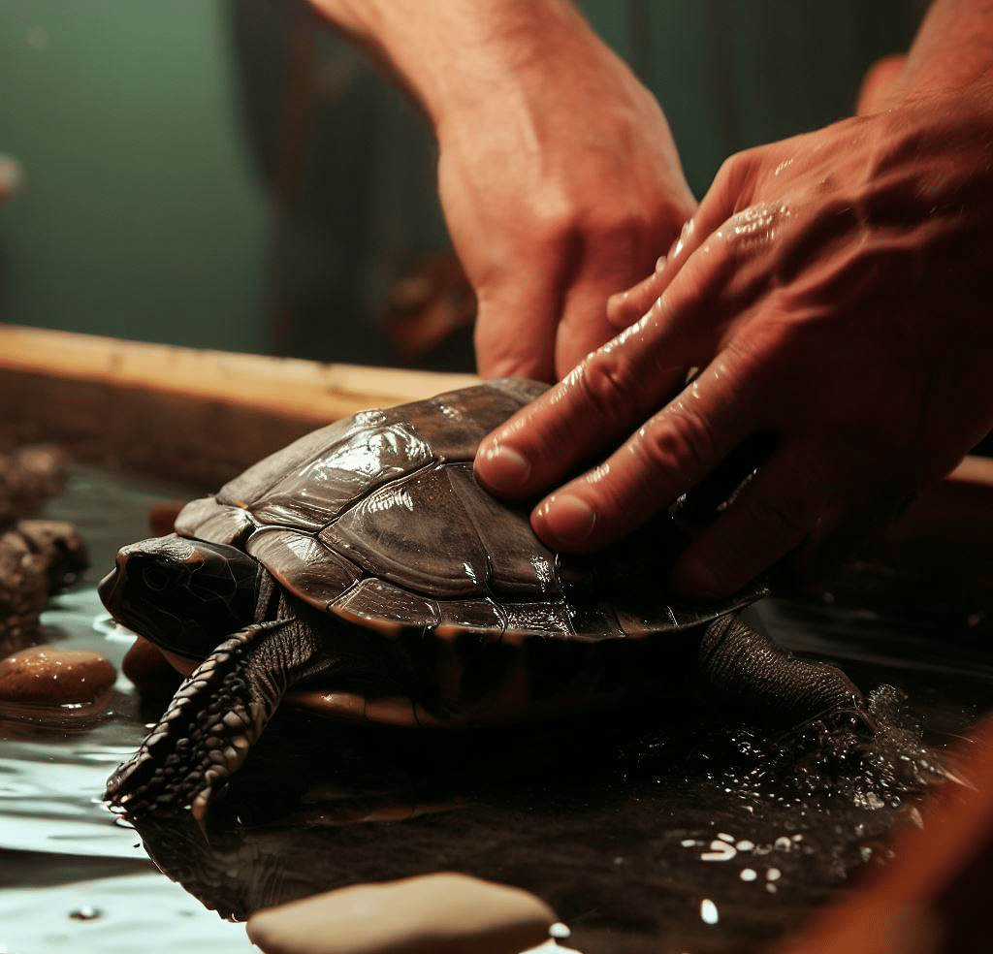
the turtle at 408,606 to point 871,409 straight line: 15.1 centimetres
spatial distance point 749,747 to point 581,137: 26.6 centimetres
lens-to-turtle at 408,606 distance: 43.7 centimetres
distance camera to point 581,137: 61.4 centimetres
depth of point 749,747: 45.7 centimetres
depth to point 101,710: 47.4 centimetres
